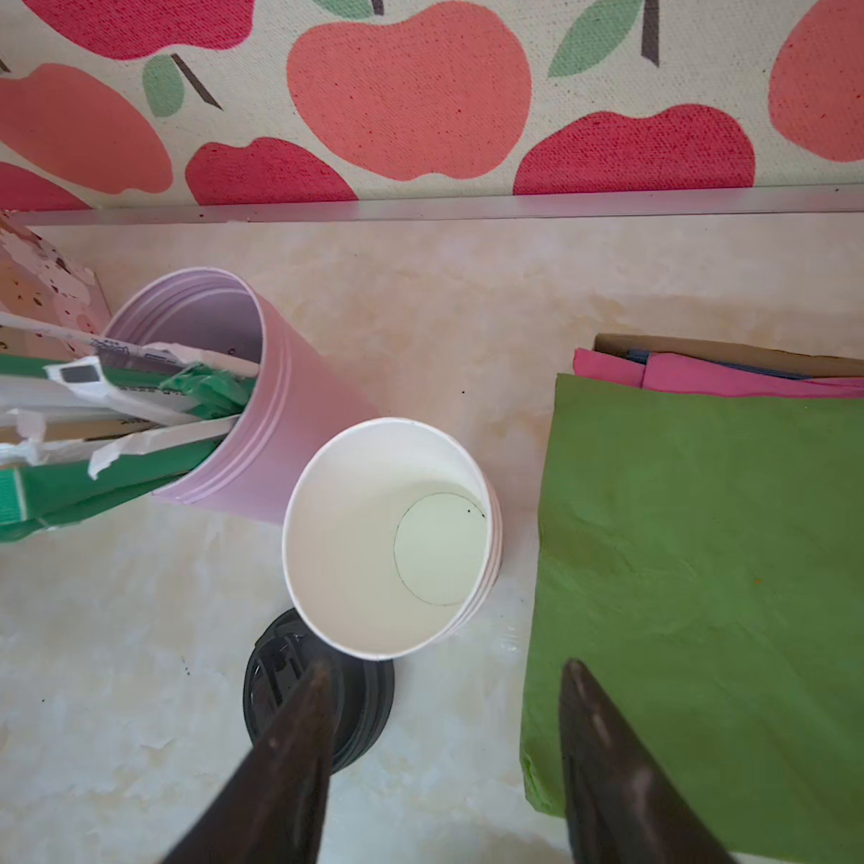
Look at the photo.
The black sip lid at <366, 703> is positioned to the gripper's left.
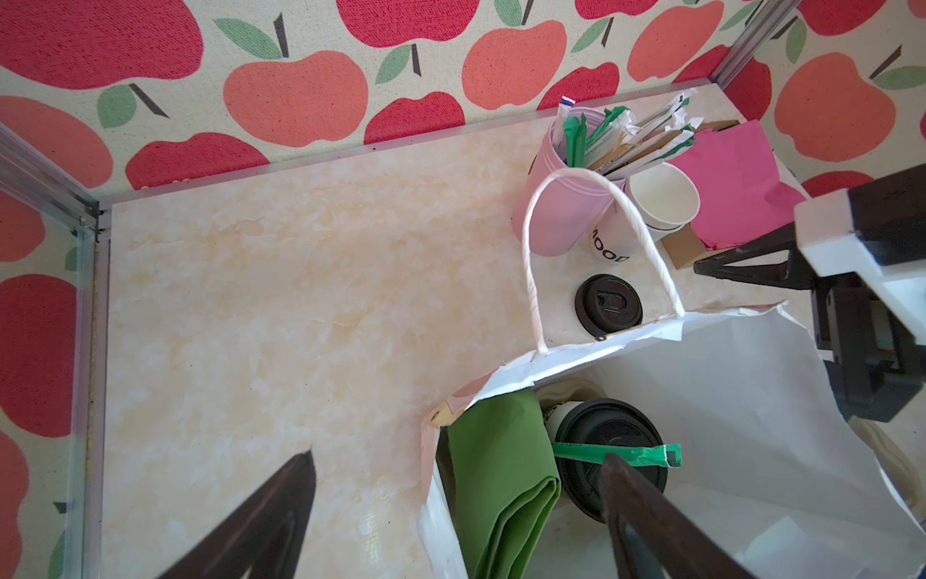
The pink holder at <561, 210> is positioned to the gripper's right.
